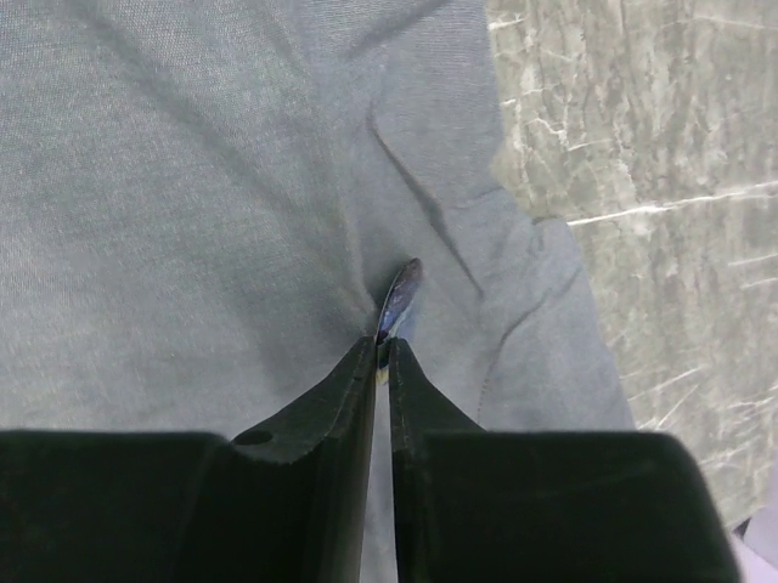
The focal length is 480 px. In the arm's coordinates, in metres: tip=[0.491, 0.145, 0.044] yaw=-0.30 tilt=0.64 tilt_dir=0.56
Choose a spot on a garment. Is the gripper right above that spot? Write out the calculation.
Garment: at (225, 169)
Spot straight below the gripper: (352, 315)
Gap right in the image ~ -0.036 m
Gap up in the image ~ 0.054 m
Image right, in the arm's axes = (cos(yaw), sin(yaw)) = (cos(-0.30), sin(-0.30)) = (0.955, -0.296)
Image up, in the arm's axes = (-sin(yaw), cos(yaw)) = (0.296, 0.955)
Move = gap right * image right + gap up * image up = -0.036 * (0.955, -0.296) + 0.054 * (0.296, 0.955) = (-0.018, 0.062) m
New position = tip + move = (0.491, 0.145) + (-0.018, 0.062) = (0.473, 0.207) m
Length of the move = sqrt((-0.018)**2 + 0.062**2) = 0.065 m
Lined up (within 0.02 m)? 0.065 >= 0.02, so no
